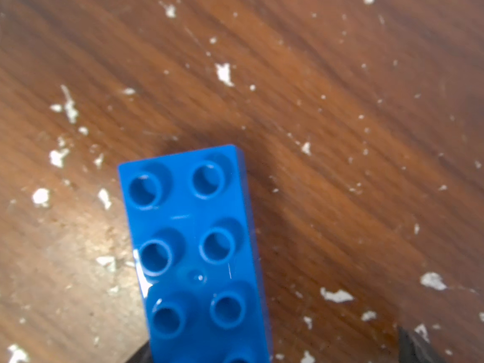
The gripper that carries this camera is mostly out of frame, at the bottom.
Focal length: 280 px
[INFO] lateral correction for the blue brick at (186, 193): left
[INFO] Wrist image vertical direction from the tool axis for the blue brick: up
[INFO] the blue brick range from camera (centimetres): 7.5
